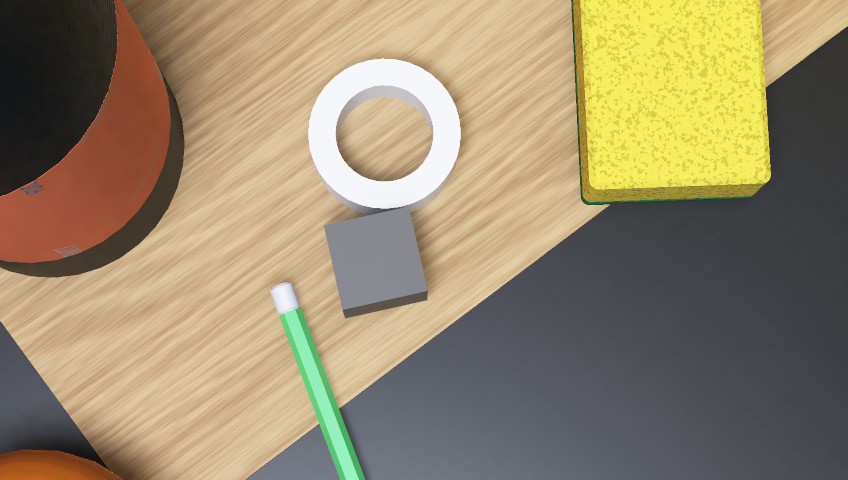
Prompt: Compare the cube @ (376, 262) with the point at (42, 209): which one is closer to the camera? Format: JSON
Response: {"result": "point at (42, 209)"}

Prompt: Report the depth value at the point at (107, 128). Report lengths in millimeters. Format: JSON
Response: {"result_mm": 540}

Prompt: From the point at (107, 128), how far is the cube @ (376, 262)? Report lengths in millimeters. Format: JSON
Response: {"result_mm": 132}

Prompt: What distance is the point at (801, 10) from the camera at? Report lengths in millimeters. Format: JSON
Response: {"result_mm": 687}

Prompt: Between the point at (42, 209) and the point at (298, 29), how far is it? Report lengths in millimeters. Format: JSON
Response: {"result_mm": 158}

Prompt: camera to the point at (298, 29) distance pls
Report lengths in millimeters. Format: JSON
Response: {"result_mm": 685}

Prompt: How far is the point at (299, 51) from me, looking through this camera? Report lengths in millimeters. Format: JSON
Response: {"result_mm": 684}

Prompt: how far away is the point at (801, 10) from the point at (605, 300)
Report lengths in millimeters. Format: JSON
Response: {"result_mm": 119}

